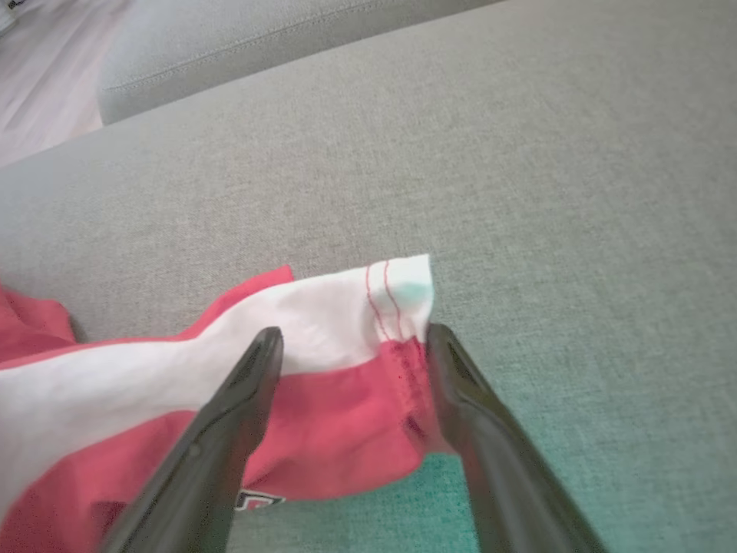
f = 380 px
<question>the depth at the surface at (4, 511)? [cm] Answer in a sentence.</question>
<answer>The surface at (4, 511) appears at a camera distance of 9.3 cm.</answer>
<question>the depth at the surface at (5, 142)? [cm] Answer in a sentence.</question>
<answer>The surface at (5, 142) appears at a camera distance of 131.5 cm.</answer>
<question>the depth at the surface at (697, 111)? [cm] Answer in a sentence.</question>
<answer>The surface at (697, 111) appears at a camera distance of 18.8 cm.</answer>
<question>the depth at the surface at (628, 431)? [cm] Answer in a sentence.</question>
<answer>The surface at (628, 431) appears at a camera distance of 11.7 cm.</answer>
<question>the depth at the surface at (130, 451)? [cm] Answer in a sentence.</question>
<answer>The surface at (130, 451) appears at a camera distance of 10.1 cm.</answer>
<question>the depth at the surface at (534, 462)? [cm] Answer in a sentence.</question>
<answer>The surface at (534, 462) appears at a camera distance of 6.5 cm.</answer>
